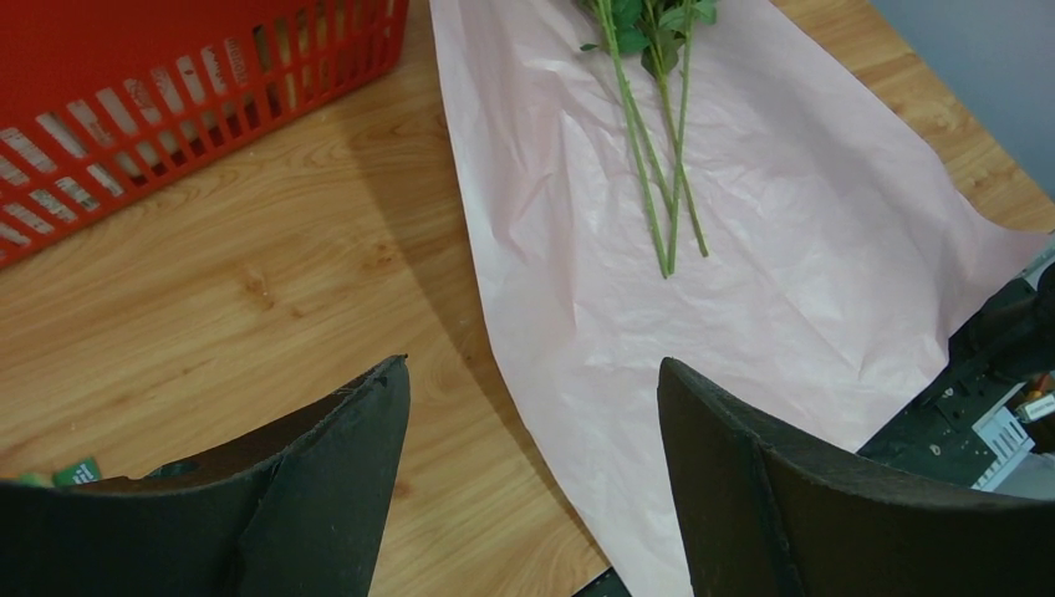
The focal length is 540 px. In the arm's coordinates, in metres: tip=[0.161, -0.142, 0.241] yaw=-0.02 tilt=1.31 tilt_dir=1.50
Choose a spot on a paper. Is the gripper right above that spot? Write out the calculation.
Paper: pixel (859, 261)
Spot straight below the gripper: (465, 467)
Offset right in the picture ≈ 0.340 m
Offset up in the picture ≈ 0.187 m
Picture right, in the arm's axes = (cos(yaw), sin(yaw)) = (cos(-0.02), sin(-0.02)) = (1.000, -0.020)
Picture up, in the arm's axes = (-sin(yaw), cos(yaw)) = (0.020, 1.000)
Move = offset right × picture right + offset up × picture up = 0.340 × (1.000, -0.020) + 0.187 × (0.020, 1.000) = (0.344, 0.180) m
New position = tip + move = (0.161, -0.142) + (0.344, 0.180) = (0.505, 0.038) m
Distance to move = √(0.344² + 0.180²) = 0.388 m
Lined up (within 0.02 m)? 0.388 ≥ 0.02, so no
